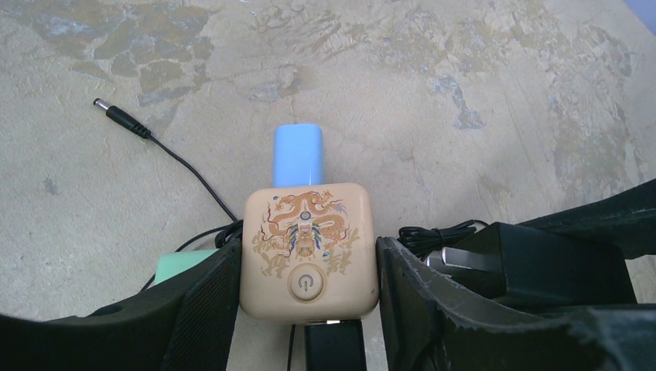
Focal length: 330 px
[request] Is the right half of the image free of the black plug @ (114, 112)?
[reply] Yes.
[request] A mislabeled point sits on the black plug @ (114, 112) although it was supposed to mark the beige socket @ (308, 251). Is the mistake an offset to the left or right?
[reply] Left.
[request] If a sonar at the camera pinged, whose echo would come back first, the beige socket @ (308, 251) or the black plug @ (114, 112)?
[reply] The beige socket.
